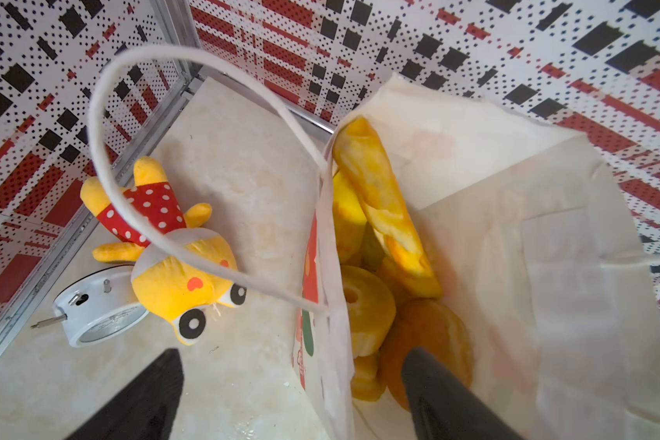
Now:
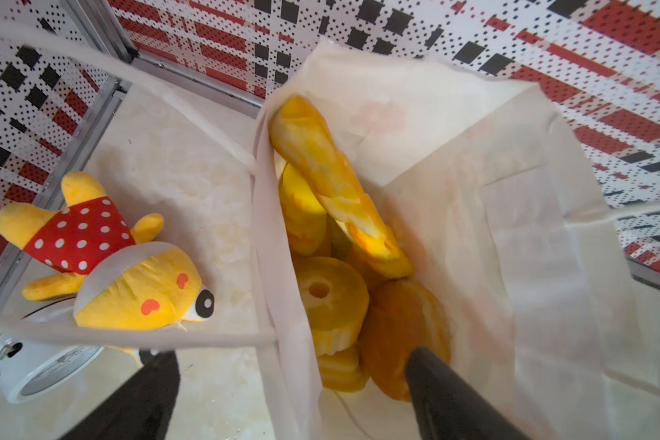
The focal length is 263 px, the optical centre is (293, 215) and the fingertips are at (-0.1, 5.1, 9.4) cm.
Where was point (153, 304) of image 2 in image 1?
[197, 282]
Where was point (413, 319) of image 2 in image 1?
[438, 337]
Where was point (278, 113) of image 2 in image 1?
[344, 130]
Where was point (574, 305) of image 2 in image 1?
[602, 341]
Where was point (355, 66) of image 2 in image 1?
[416, 99]
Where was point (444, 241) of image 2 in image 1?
[476, 268]
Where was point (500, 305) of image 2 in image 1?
[528, 336]
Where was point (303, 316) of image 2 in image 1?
[344, 305]
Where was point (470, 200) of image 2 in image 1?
[508, 232]
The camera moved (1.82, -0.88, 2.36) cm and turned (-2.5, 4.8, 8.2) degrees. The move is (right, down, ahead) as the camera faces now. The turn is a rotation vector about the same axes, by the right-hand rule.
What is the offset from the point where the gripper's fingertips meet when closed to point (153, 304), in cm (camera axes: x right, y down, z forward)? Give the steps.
In image 1: (197, 282)
Lens distortion: small
Corrected for the turn = (197, 282) rotated by (2.5, -4.8, -8.2) degrees = (183, 287)
Shift in x = 183 - 153 = 30 px
Pixels from centre = 183 - 293 = -110 px
Depth = (focal length * move right - pixels from centre * move ahead) / shift = (263 * 1.82 - (-110) * 2.36) / 30 = (478.66 - (-259.6)) / 30 = 738.26 / 30 = 24.6 cm
Right of the camera: about -13.2 cm
Down from the camera: about 7.8 cm
From the fingertips = (right, down, depth) - fingertips = (-13.2, 7.8, 24.6) - (-0.1, 5.1, 9.4) = (-13.1, 2.7, 15.2) cm
If I closed now, would that point be between the fingertips? no
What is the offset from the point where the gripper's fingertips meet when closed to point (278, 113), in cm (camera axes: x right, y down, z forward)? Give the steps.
In image 1: (344, 130)
Lens distortion: small
Corrected for the turn = (344, 130) rotated by (2.5, -4.8, -8.2) degrees = (309, 113)
Shift in x = 309 - 278 = 31 px
Pixels from centre = 309 - 293 = 16 px
Depth = (focal length * move right - pixels from centre * move ahead) / shift = (263 * 1.82 - 16 * 2.36) / 31 = (478.66 - 37.76) / 31 = 440.9 / 31 = 14.2 cm
Right of the camera: about -0.8 cm
Down from the camera: about -5.2 cm
From the fingertips = (right, down, depth) - fingertips = (-0.8, -5.2, 14.2) - (-0.1, 5.1, 9.4) = (-0.7, -10.3, 4.8) cm
If I closed now, would that point be between the fingertips? no
